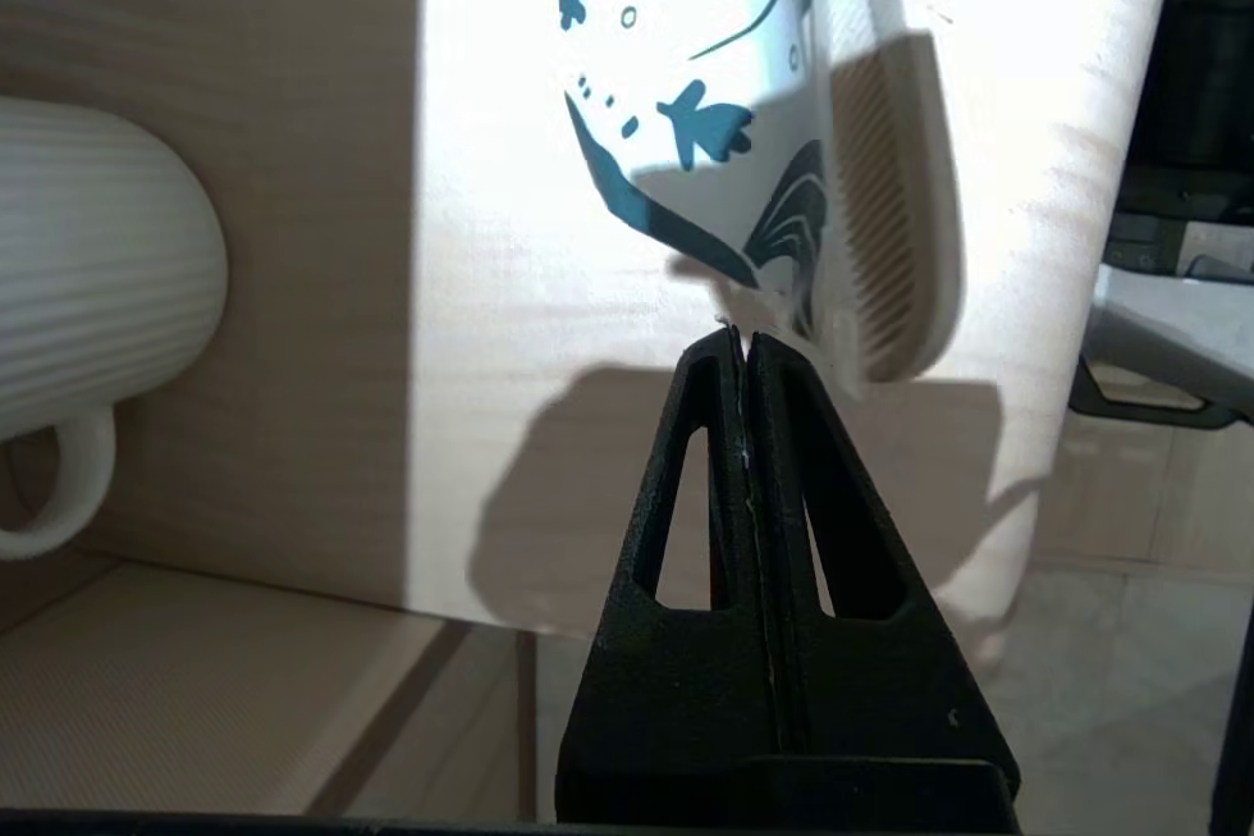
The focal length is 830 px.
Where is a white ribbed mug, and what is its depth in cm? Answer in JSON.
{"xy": [35, 229], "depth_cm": 19.8}
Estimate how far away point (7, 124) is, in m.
0.208
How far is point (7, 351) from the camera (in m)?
0.192
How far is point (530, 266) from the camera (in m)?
0.253
